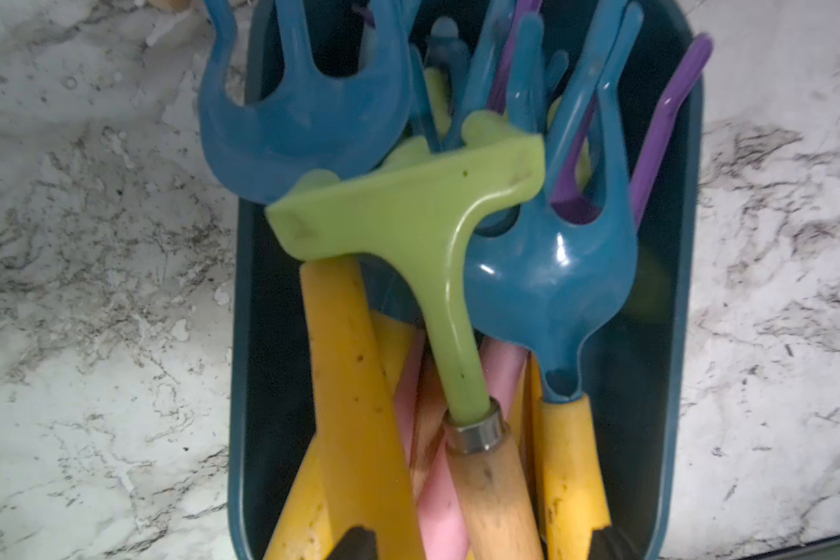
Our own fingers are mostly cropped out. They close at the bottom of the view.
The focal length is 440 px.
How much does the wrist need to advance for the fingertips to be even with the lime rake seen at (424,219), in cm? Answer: around 4.8 centimetres
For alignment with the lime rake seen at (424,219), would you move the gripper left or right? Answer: left
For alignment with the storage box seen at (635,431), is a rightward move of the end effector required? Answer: yep
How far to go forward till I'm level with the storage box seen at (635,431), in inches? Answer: around 2.9 inches
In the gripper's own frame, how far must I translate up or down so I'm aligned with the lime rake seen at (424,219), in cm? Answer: 5.4 centimetres up
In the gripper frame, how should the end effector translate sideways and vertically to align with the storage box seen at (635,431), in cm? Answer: 6.6 centimetres right / 3.7 centimetres down
